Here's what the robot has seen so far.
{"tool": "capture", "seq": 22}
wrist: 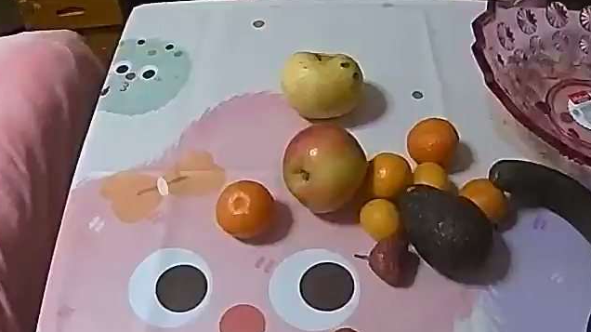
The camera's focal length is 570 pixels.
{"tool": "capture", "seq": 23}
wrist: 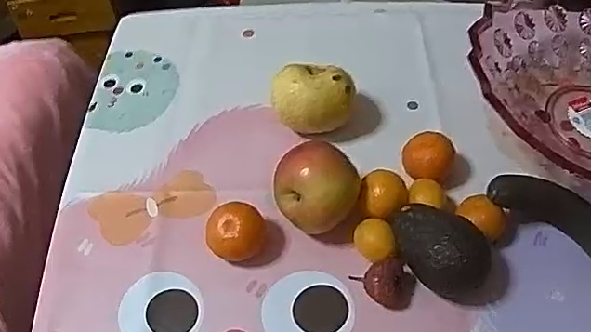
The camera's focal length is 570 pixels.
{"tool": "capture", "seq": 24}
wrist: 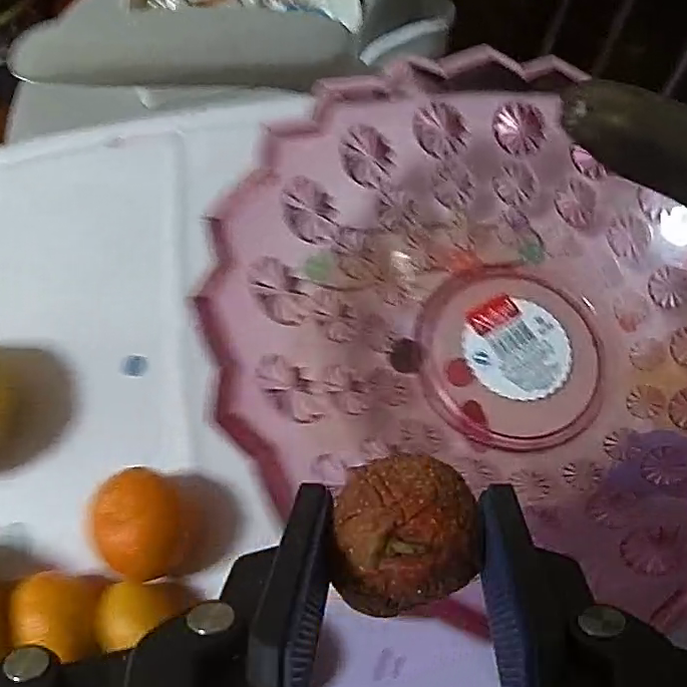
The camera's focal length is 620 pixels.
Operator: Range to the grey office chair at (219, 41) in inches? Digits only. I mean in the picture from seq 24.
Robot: 14
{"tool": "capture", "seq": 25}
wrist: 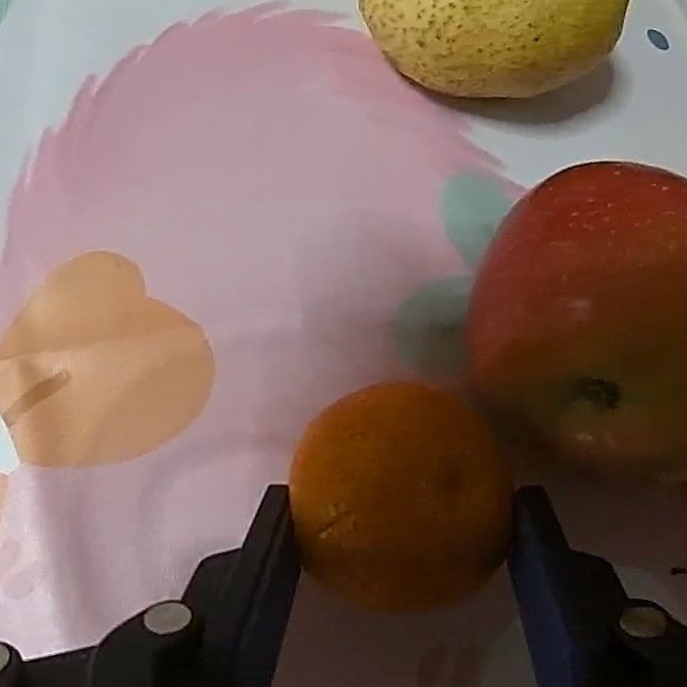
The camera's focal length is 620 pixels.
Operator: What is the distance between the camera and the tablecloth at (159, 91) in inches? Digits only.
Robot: 6
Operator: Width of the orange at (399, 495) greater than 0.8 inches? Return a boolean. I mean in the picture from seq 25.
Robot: true
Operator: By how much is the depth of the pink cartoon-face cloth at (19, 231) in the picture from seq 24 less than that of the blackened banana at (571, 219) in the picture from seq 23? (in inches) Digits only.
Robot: 5
